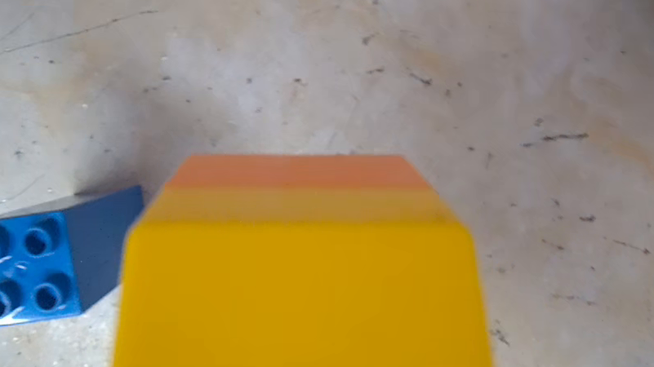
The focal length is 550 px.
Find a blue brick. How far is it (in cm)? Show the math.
Position in the image: (46, 253)
Edges: (52, 205), (76, 315)
Size in the image = √((76 - 52)² + (315 - 205)²) = 113 px
True size ≈ 3.3 cm
Distance = focal length · true size / size in the image = 550 · 3.3 / 113 = 16.1 cm
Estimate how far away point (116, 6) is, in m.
0.23
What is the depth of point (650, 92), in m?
0.23
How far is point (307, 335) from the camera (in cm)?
6.4
